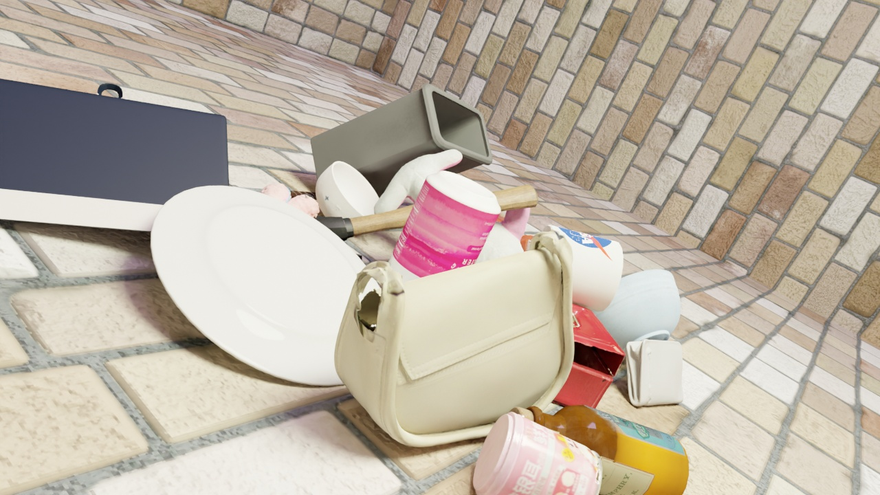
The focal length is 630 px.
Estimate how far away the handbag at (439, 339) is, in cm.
53.5
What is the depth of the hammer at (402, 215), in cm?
78.9
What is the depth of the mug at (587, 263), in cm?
80.6
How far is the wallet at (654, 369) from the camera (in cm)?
80.3
